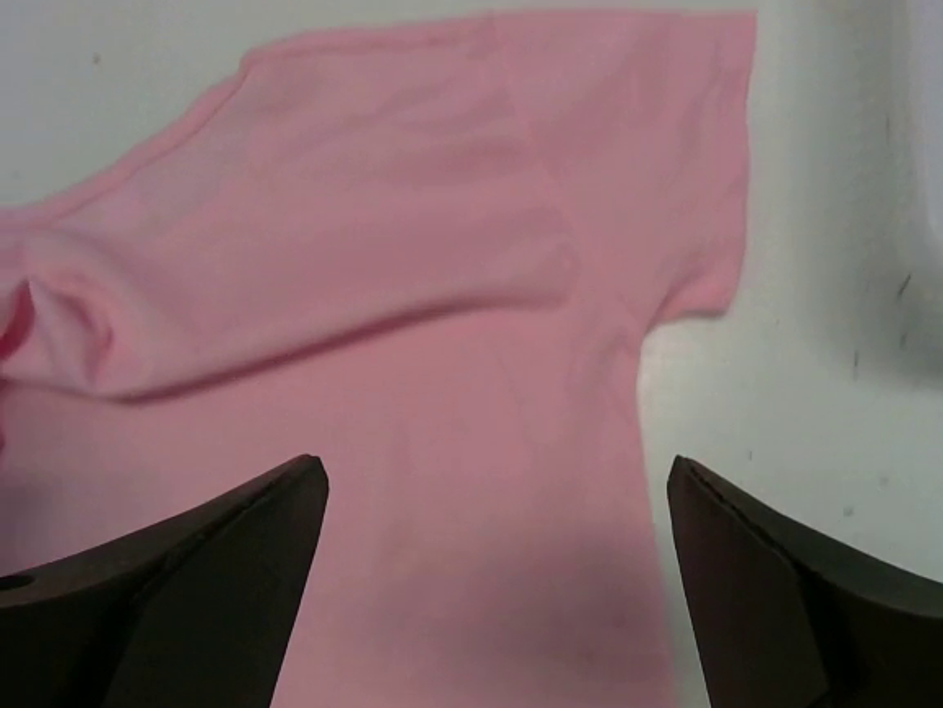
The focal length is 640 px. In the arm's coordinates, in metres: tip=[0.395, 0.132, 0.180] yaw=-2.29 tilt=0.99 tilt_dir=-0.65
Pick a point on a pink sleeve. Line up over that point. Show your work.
Pink sleeve: at (638, 118)
Spot straight below the gripper: (545, 469)
Offset right in the image ≈ 0.046 m
Offset up in the image ≈ 0.175 m
Image right, in the arm's axes = (cos(yaw), sin(yaw)) = (cos(-2.29), sin(-2.29)) = (-0.659, -0.752)
Image up, in the arm's axes = (-sin(yaw), cos(yaw)) = (0.752, -0.659)
Move = offset right × image right + offset up × image up = 0.046 × (-0.659, -0.752) + 0.175 × (0.752, -0.659) = (0.101, -0.150) m
Goal = tip + move = (0.395, 0.132) + (0.101, -0.150) = (0.496, -0.018) m
Length of the move = √(0.101² + (-0.150)²) = 0.181 m
Already lined up (within 0.02 m)? 0.181 ≥ 0.02, so no
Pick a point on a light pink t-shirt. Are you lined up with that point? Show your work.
Light pink t-shirt: at (397, 257)
Spot straight below the gripper: (545, 469)
Offset right in the image ≈ -0.074 m
Offset up in the image ≈ 0.106 m
Image right, in the arm's axes = (cos(yaw), sin(yaw)) = (cos(-2.29), sin(-2.29)) = (-0.659, -0.752)
Image up, in the arm's axes = (-sin(yaw), cos(yaw)) = (0.752, -0.659)
Move = offset right × image right + offset up × image up = -0.074 × (-0.659, -0.752) + 0.106 × (0.752, -0.659) = (0.128, -0.014) m
Goal = tip + move = (0.395, 0.132) + (0.128, -0.014) = (0.523, 0.118) m
Length of the move = √(0.128² + (-0.014)²) = 0.129 m
Lined up (within 0.02 m)? 0.129 ≥ 0.02, so no
